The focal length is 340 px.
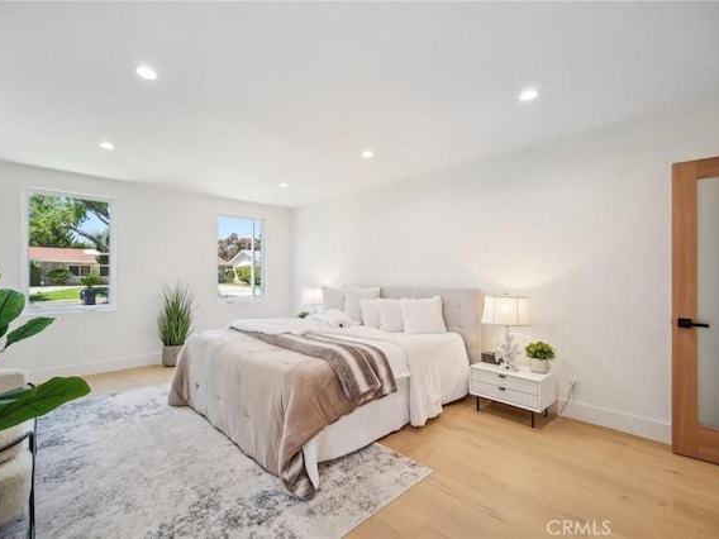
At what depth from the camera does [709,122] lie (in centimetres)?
254

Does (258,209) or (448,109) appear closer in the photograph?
(448,109)

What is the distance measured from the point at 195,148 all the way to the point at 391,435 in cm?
319

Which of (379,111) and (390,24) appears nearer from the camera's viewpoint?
(390,24)

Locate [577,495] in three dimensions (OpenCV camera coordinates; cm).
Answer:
(127, 132, 203)

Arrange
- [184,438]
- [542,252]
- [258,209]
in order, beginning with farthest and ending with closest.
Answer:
[258,209] > [542,252] > [184,438]

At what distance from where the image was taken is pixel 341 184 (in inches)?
182

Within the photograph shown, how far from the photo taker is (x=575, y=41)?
188 centimetres

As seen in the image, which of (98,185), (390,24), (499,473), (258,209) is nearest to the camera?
(390,24)

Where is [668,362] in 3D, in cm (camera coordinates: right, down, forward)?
(235, 71, 266)

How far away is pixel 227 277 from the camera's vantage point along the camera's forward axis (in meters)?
5.66

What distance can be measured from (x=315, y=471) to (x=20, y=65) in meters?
3.01

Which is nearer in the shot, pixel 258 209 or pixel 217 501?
pixel 217 501

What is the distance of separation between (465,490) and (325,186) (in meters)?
3.83

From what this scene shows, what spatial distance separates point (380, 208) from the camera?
4820 mm

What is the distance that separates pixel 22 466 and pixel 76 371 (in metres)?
3.20

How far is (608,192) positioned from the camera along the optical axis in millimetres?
2946

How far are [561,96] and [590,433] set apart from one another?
2616 millimetres

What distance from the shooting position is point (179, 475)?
2159 millimetres

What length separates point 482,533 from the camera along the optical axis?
171cm

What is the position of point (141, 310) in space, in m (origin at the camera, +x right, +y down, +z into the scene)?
(-3.06, 0.57, 4.64)

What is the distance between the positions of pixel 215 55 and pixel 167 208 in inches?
141

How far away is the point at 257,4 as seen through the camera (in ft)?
5.15
